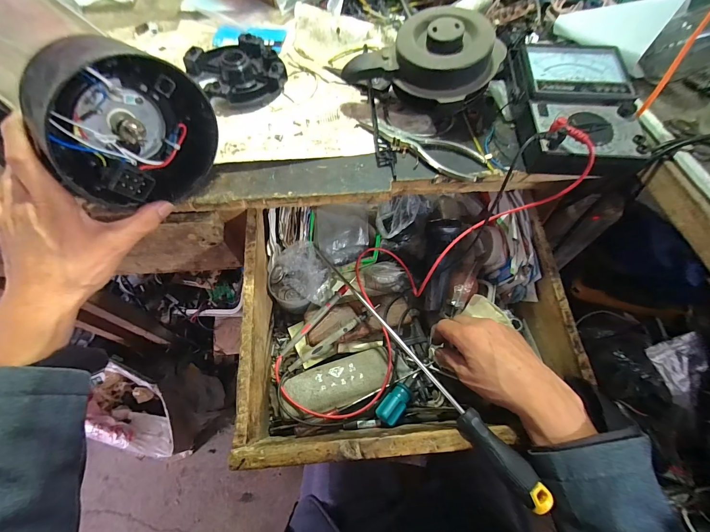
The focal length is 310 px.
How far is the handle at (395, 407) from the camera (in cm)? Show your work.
Edge pixels: (408, 387), (381, 423)
Actual size ~ 5.8 cm
Size in the image = sqrt((408 - 381)**2 + (423 - 387)**2) = 45 px
Distance from the camera = focal length * actual size / size in the image = 310 * 5.8 / 45 = 40.0 cm
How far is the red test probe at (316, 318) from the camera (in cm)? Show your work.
Edge pixels: (347, 281), (280, 356)
Actual size ~ 13.7 cm
Size in the image = sqrt((347 - 280)**2 + (356 - 281)**2) = 101 px
Distance from the camera = focal length * actual size / size in the image = 310 * 13.7 / 101 = 42.0 cm
